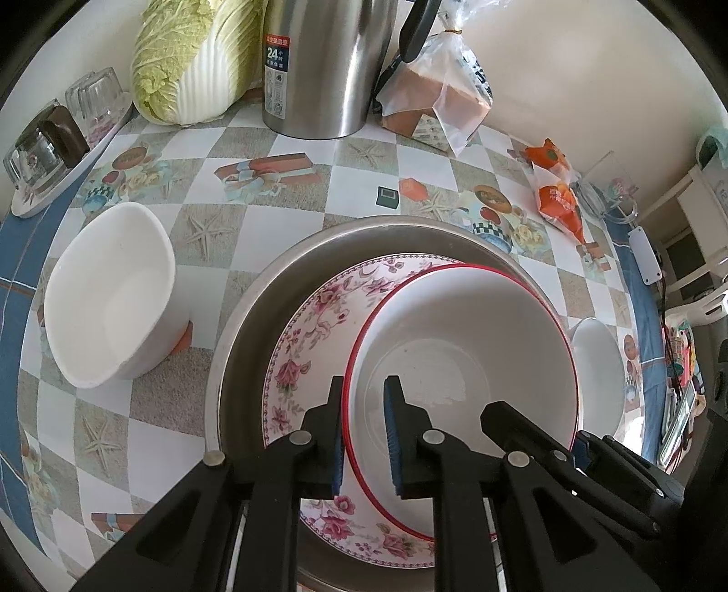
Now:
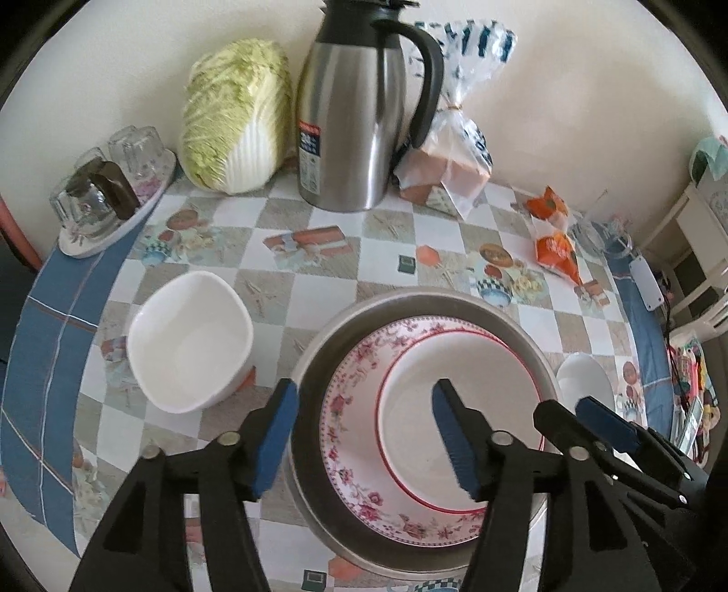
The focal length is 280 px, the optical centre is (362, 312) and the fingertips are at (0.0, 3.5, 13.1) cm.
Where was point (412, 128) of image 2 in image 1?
[400, 46]
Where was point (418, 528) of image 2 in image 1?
[402, 541]
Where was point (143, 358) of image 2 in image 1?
[59, 319]
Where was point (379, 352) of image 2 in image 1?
[348, 300]
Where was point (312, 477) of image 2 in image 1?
[257, 479]
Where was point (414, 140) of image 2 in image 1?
[402, 55]
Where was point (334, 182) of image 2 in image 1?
[303, 104]
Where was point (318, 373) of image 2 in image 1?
[261, 331]
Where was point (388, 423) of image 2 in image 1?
[364, 399]
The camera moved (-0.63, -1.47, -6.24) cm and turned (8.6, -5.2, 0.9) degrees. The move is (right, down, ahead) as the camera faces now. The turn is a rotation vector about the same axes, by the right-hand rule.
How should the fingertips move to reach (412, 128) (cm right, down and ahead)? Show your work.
In image 1: (400, 46)
Lens distortion: too large to triangulate
Estimated depth ≈ 22.6 cm
Right of the camera ≈ 4.8 cm
Down from the camera ≈ -17.9 cm
From the fingertips = (right, down, depth) - fingertips = (4.8, -17.9, 22.6) - (0.0, 3.5, 13.1) = (4.8, -21.4, 9.5) cm
If I closed now, would that point be between the fingertips? no
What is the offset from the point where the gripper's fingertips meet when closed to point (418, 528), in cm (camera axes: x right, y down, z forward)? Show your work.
In image 1: (402, 541)
Lens distortion: noticeable, but triangulation still works here
Without the rotation = (402, 541) rotated by (-8.6, 5.2, -0.9) degrees = (441, 627)
Disparity in y = 627 - 528 = 99 px
Pixels from centre = 627 - 312 = 315 px
Depth = (focal length * move down - pixels from centre * move ahead) / disparity = (280 * (-1.47) - 315 * (-6.24)) / 99 = (-411.6 - (-1965.6)) / 99 = 1554 / 99 = 15.7 cm
Right of the camera ≈ 4.1 cm
Down from the camera ≈ 15.7 cm
From the fingertips = (right, down, depth) - fingertips = (4.1, 15.7, 15.7) - (0.0, 3.5, 13.1) = (4.1, 12.2, 2.6) cm
If I closed now, would that point be between the fingertips? no
